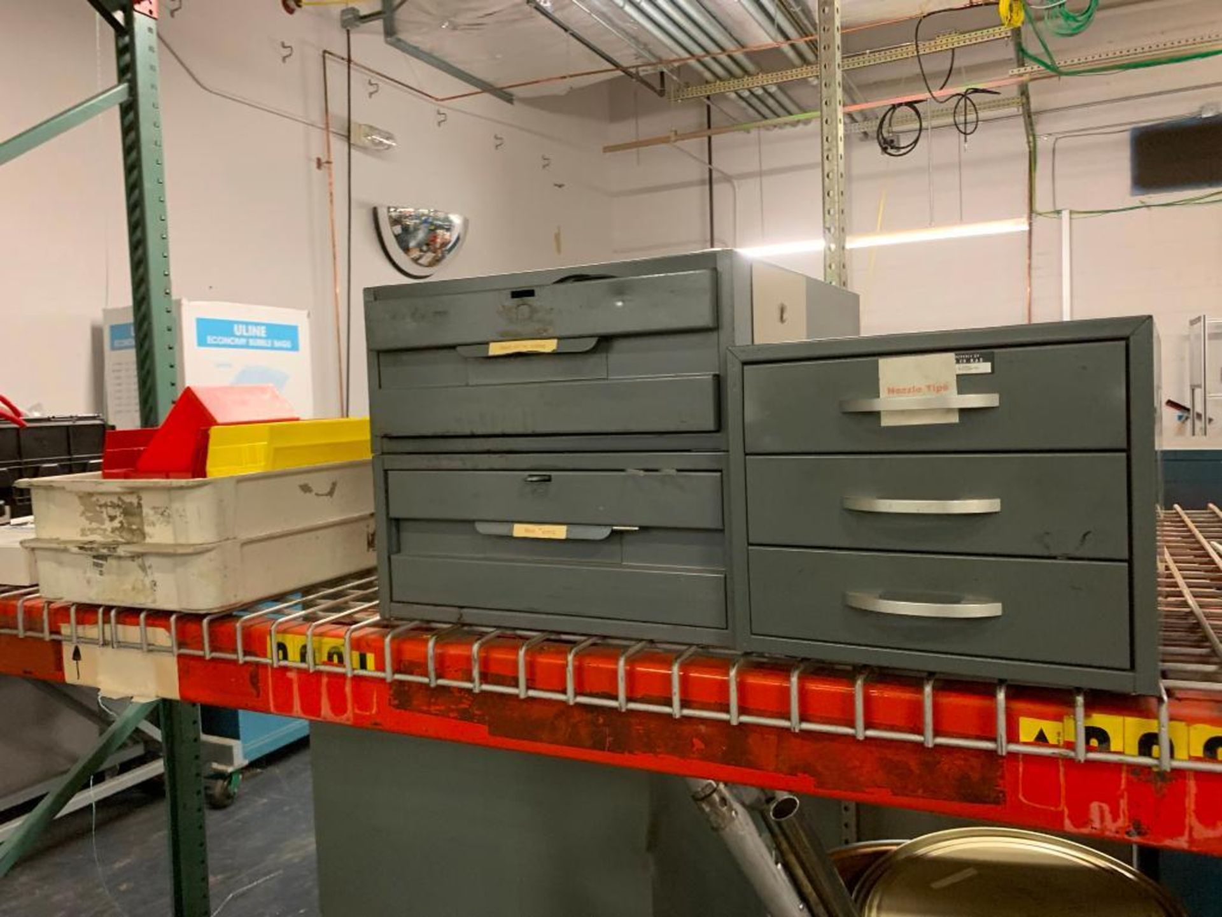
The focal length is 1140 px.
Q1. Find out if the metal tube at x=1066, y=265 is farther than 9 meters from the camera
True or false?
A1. false

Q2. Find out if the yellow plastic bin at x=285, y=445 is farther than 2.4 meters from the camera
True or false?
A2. false

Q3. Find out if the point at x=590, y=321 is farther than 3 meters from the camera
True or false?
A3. false

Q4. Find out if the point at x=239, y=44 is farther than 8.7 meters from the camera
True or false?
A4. false

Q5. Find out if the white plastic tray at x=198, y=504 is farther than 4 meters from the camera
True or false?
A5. false

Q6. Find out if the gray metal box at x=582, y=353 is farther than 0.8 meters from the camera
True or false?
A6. true

